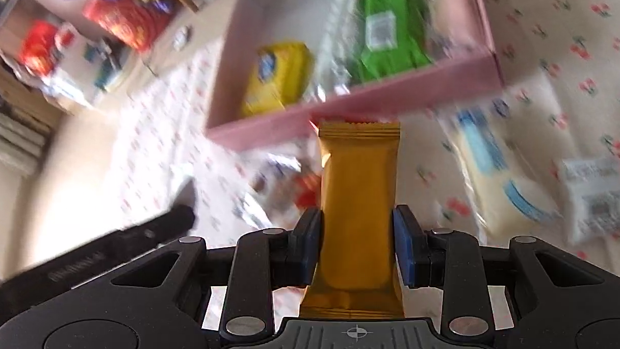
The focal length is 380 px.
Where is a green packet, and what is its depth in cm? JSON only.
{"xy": [392, 6], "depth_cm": 27.6}
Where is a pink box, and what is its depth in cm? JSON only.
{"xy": [281, 4], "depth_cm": 42.6}
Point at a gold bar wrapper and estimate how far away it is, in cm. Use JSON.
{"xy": [355, 283], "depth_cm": 11.4}
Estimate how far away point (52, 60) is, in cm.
133.0
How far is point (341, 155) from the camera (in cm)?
13.9
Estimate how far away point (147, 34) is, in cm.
138.5
